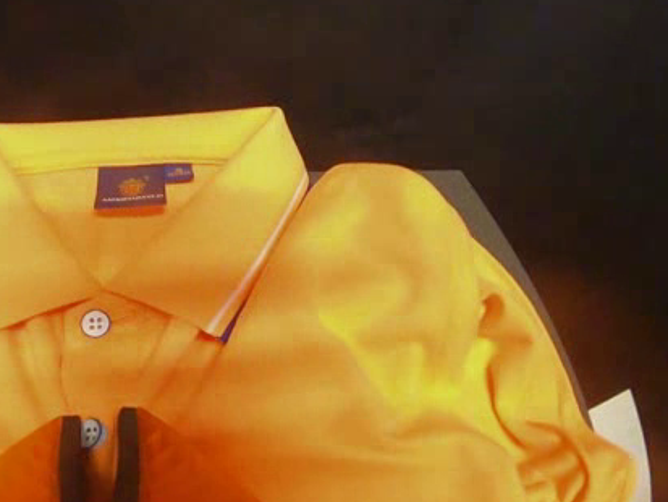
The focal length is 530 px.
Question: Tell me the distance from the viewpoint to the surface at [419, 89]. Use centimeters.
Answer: 73.1 cm.

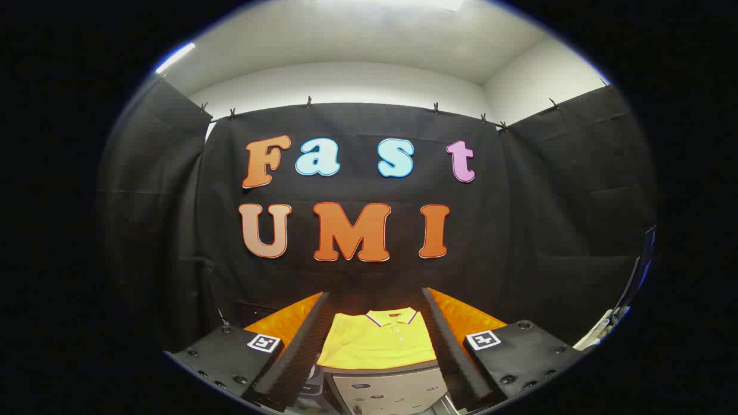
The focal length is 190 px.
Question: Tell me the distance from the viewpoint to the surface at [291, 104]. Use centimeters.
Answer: 112.1 cm.

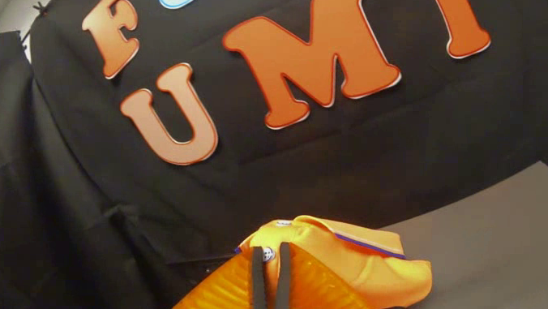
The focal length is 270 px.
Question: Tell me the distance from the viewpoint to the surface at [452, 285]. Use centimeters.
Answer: 23.1 cm.

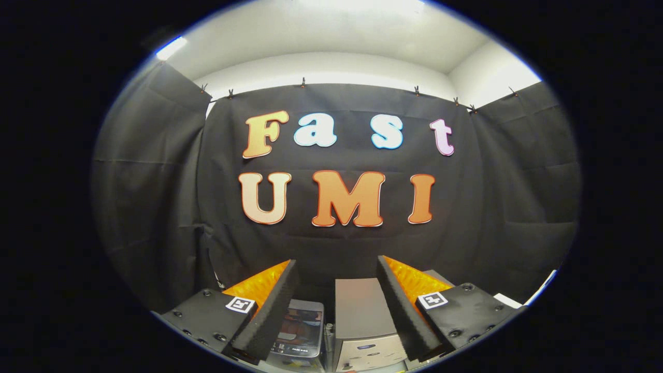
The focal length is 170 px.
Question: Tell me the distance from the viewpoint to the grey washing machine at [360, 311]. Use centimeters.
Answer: 33.5 cm.

